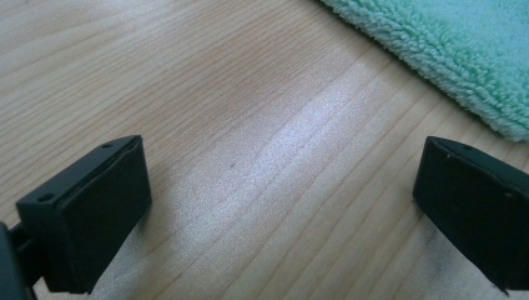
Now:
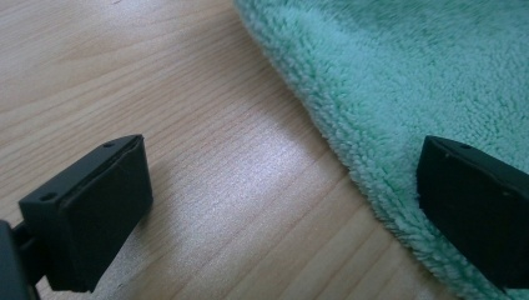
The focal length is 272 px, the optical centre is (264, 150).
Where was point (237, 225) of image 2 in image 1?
[317, 88]
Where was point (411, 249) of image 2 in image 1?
[457, 103]
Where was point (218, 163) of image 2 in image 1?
[295, 46]
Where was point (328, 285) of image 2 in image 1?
[395, 126]
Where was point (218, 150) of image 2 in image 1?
[294, 38]
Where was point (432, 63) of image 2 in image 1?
out of view
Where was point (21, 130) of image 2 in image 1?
[130, 26]
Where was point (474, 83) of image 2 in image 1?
out of view
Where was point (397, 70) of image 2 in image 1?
out of view
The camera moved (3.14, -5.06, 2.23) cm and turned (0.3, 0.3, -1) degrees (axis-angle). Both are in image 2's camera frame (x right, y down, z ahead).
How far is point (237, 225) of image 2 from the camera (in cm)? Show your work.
Same point in image 1: (317, 88)
Lens distortion: small
Without the rotation = (317, 88) rotated by (-0.3, -0.3, 1) degrees = (317, 90)
Parallax in y = 90 - 225 = -135 px
Pixels from centre = 90 - 150 = -60 px
Depth = (focal length · move down - pixels from centre · move ahead) / parallax = (272 · (-5.06) - (-60) · 2.23) / (-135) = (-1376.32 - (-133.8)) / (-135) = -1242.52 / (-135) = 9.2 cm
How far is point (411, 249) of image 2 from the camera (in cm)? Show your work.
Same point in image 1: (457, 103)
Lens distortion: small
Without the rotation = (457, 103) rotated by (-0.3, -0.3, 1) degrees = (455, 108)
Parallax in y = 108 - 249 = -141 px
Pixels from centre = 108 - 150 = -42 px
Depth = (focal length · move down - pixels from centre · move ahead) / parallax = (272 · (-5.06) - (-42) · 2.23) / (-141) = (-1376.32 - (-93.66)) / (-141) = -1282.66 / (-141) = 9.1 cm
